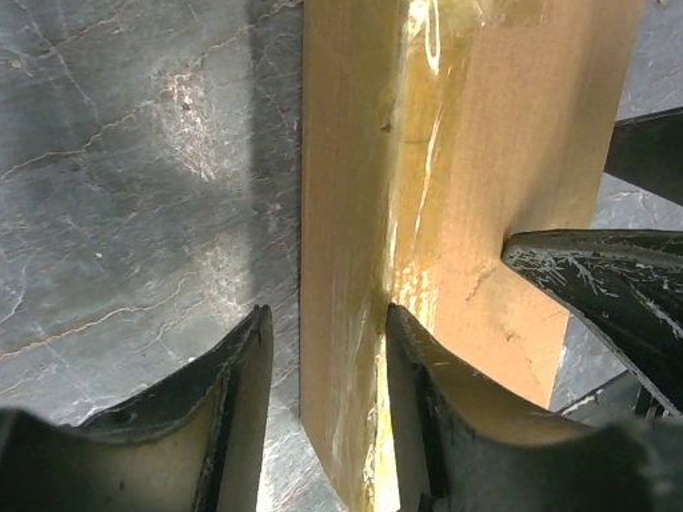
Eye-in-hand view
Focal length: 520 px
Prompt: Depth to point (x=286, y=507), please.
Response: 232 mm

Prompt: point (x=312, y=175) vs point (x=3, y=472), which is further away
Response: point (x=312, y=175)

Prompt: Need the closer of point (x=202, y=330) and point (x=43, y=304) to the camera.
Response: point (x=43, y=304)

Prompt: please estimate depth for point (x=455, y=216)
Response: 152 mm

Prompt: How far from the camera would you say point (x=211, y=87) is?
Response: 152 mm

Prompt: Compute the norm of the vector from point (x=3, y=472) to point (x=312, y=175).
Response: 138 mm

